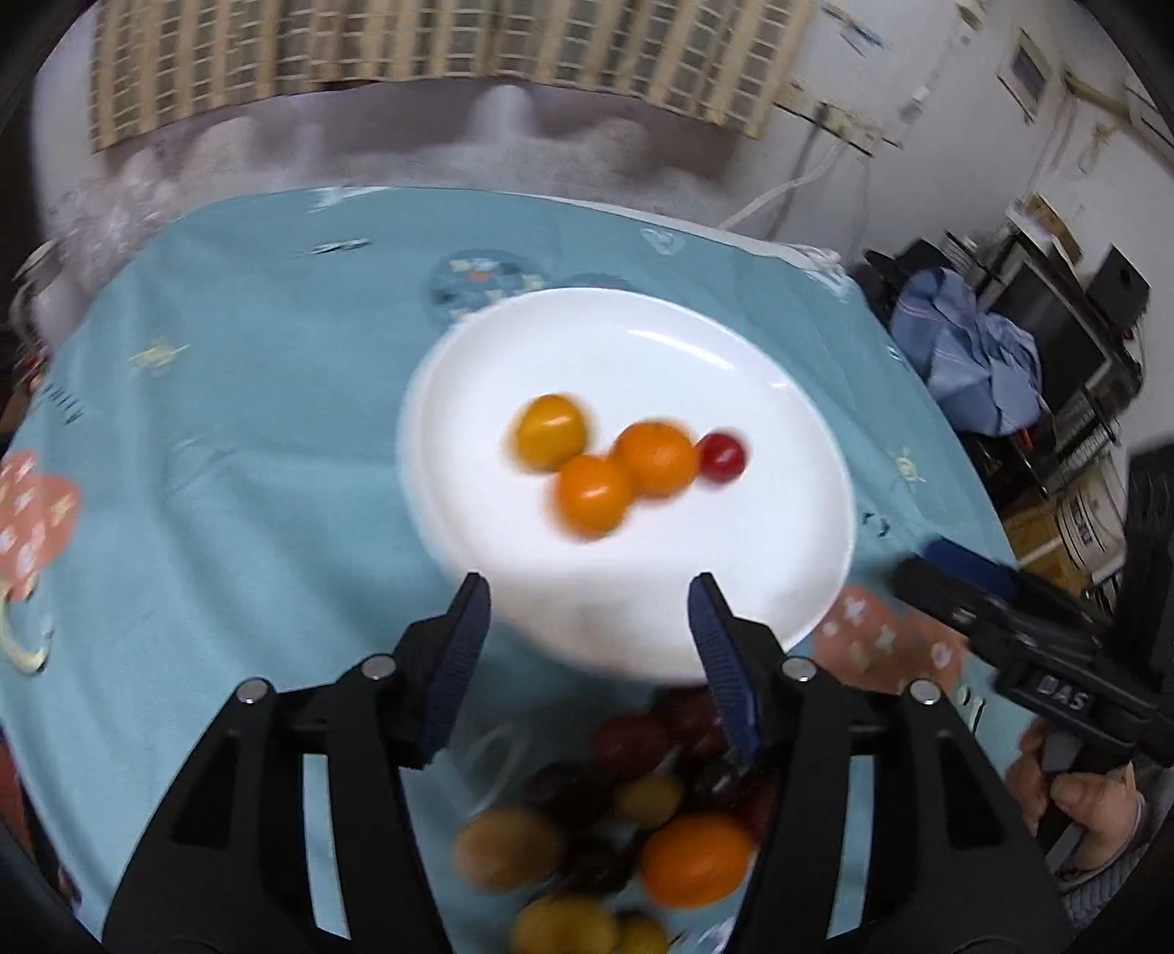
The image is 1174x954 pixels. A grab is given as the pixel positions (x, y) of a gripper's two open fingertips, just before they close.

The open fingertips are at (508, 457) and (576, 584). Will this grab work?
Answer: No

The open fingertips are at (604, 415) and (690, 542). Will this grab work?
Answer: Yes

